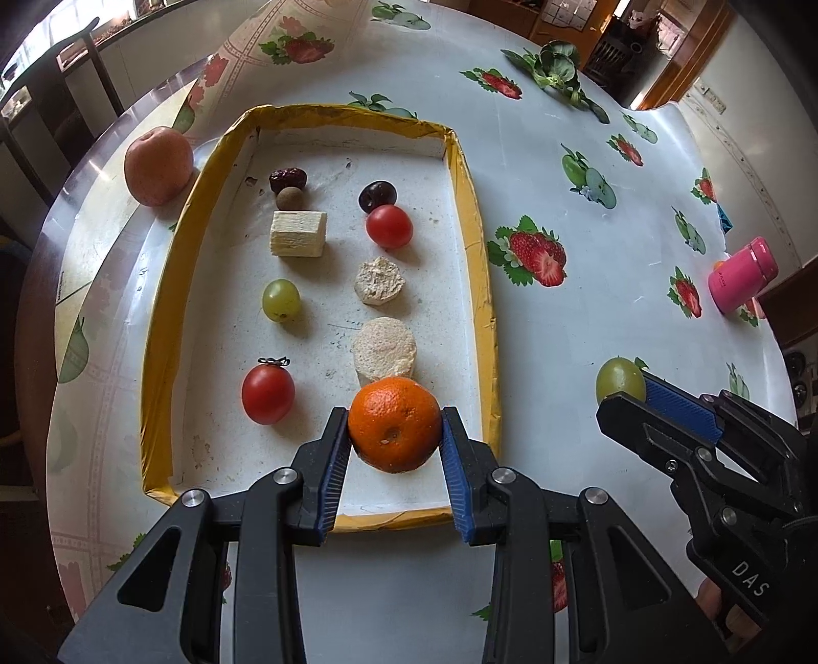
Operator: Suppose the reddish apple seen at column 159, row 166 gets bumped rightward in the photo. Does that move it toward the centre?
1) yes
2) no
Robot: 1
Operator: After rotating the image a quarter turn to the left, would the orange mandarin seen at column 395, row 434 sit below or above the reddish apple seen at column 159, row 166?
1) below
2) above
Robot: 2
Operator: Were the two exactly the same model, which would appear tinier in this gripper's view, the orange mandarin seen at column 395, row 434 or the reddish apple seen at column 159, row 166?
1) the reddish apple
2) the orange mandarin
Robot: 1
